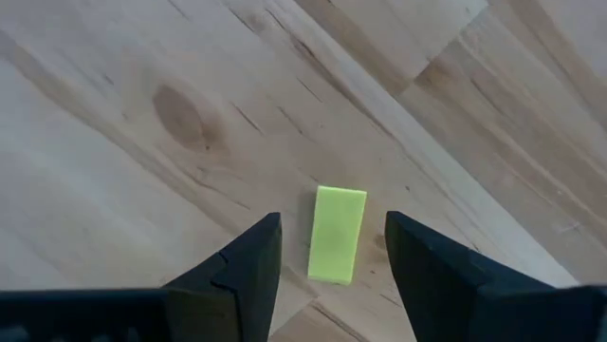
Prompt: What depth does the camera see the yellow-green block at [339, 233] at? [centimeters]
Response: 13

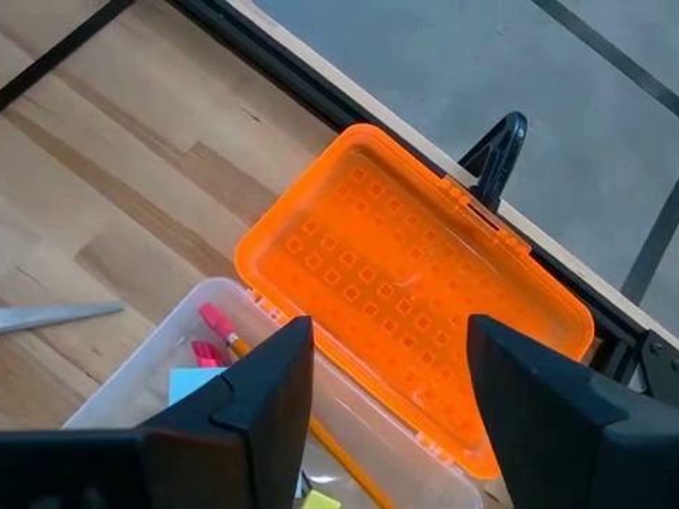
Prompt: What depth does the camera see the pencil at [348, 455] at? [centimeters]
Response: 29

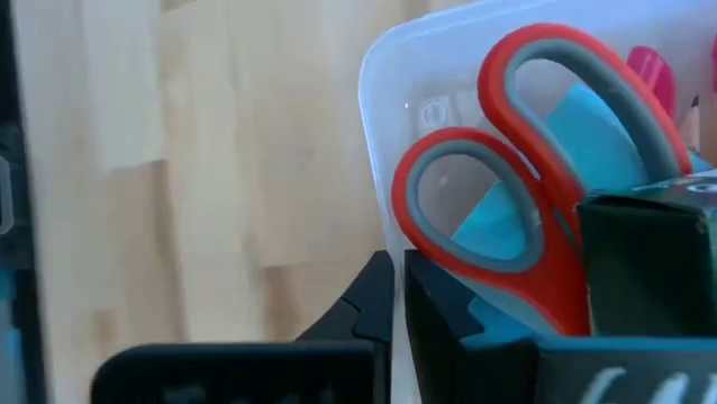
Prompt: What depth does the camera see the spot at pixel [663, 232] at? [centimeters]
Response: 6

